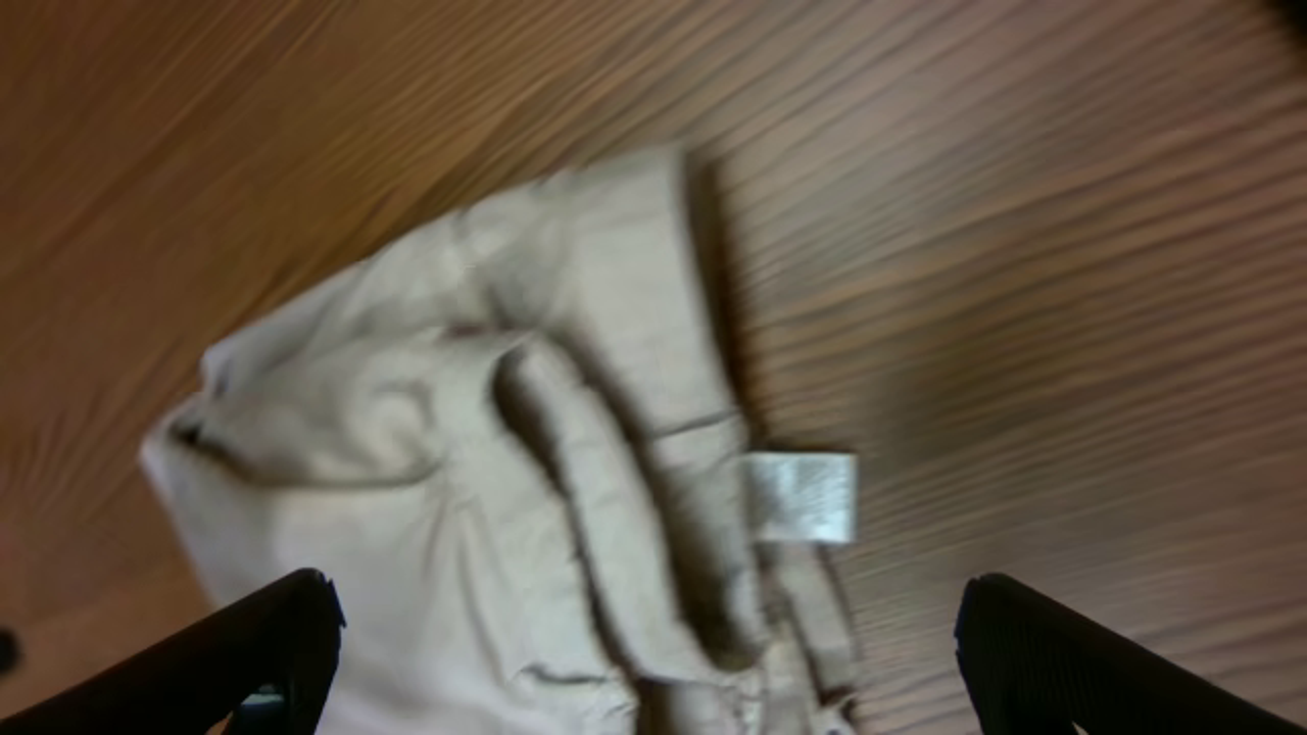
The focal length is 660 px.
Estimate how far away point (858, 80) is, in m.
0.236
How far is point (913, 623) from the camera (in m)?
0.267
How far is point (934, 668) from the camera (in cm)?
26.8
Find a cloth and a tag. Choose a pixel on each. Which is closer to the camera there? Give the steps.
Cloth: pixel (456, 437), depth ≈ 23.3 cm
Tag: pixel (805, 482), depth ≈ 27.0 cm
Depths: 23.3 < 27.0
Closer to the camera: cloth
